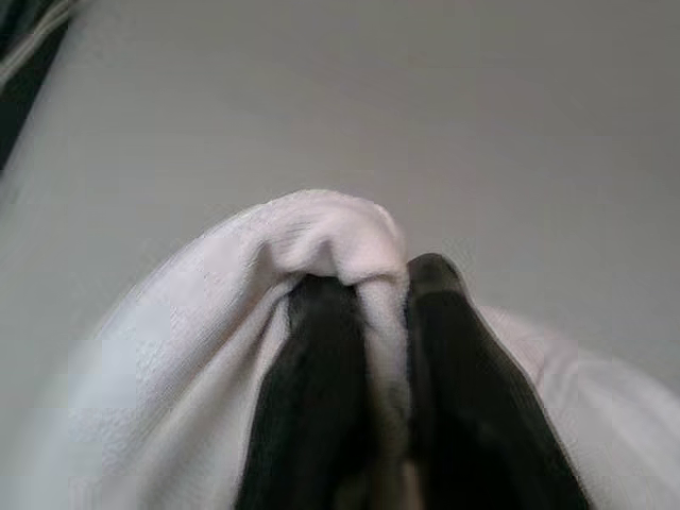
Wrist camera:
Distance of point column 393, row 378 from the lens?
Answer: 73 mm.
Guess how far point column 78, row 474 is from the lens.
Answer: 73 mm.
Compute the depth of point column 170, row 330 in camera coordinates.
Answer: 75 mm.
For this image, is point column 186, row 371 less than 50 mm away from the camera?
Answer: No.
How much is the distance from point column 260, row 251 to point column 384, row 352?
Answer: 29 mm.
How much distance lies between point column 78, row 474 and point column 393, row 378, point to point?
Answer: 56 mm.
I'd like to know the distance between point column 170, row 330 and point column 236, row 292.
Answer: 13 mm.
